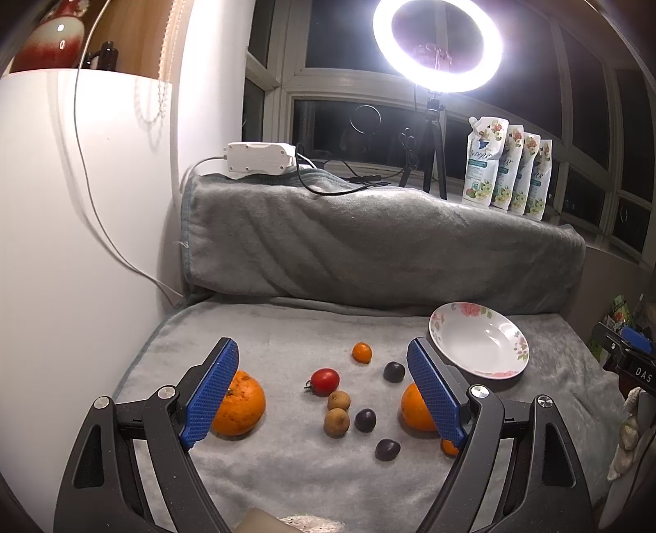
Query: Now determine: the blanket seen at 287,463 or the red tomato seen at 325,381, which is farther from the camera?
A. the blanket B. the red tomato
Result: B
Query: Find the depth of the small orange kumquat seen at 362,353.
A. 15 cm B. 69 cm C. 32 cm
Result: C
Query: Distance of pixel 490,263 from the lens?
A. 18 cm B. 37 cm
Result: B
Query: What's the range from the camera to pixel 476,404?
A. 12 cm B. 7 cm C. 4 cm D. 21 cm
Result: B
Query: farther from camera: pixel 311,429 than pixel 214,324?
A. No B. Yes
Result: A
Query: In the actual world, the blanket seen at 287,463 is how far from the small orange kumquat seen at 362,353?
A. 9 cm B. 12 cm C. 17 cm
Result: C
Query: Quick one: depth of pixel 308,136?
A. 26 cm B. 104 cm C. 208 cm D. 52 cm
Result: B
